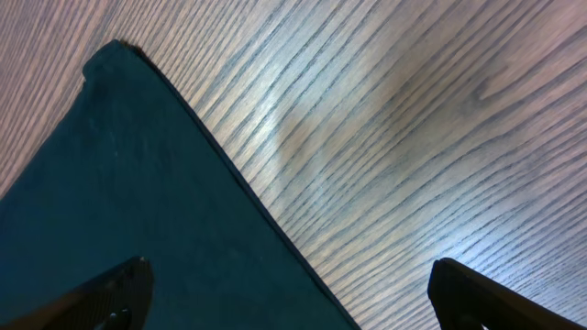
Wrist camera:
- far object pixel <259, 54> vs pixel <282, 285>: pixel <282, 285>
- sensor-to-pixel <342, 27> distance: 16.5 centimetres
- foreground pick, pixel <159, 285> vs pixel <395, 68>: pixel <395, 68>
- camera depth of pixel <437, 152>: 17.3 centimetres
- pixel <482, 297> z distance from camera: 7.0 centimetres
- straight-line distance pixel <342, 27> to pixel <482, 297>: 14.5 centimetres
- pixel <395, 68> → pixel <259, 54> length: 8.0 centimetres
- est. distance pixel <282, 285> to pixel <437, 152>: 14.4 centimetres
